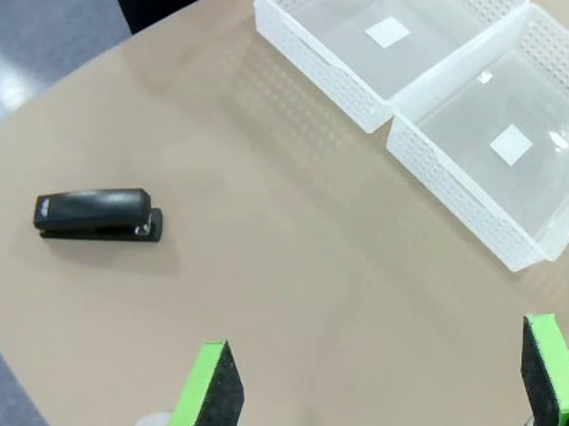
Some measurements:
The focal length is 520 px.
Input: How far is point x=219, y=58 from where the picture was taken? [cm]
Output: 57.6 cm
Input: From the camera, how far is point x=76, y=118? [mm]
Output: 528 mm
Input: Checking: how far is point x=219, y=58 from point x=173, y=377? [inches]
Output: 13.8 in
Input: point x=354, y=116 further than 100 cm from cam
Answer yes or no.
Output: No
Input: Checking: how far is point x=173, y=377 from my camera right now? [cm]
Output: 43.3 cm
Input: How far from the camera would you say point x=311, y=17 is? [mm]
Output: 615 mm
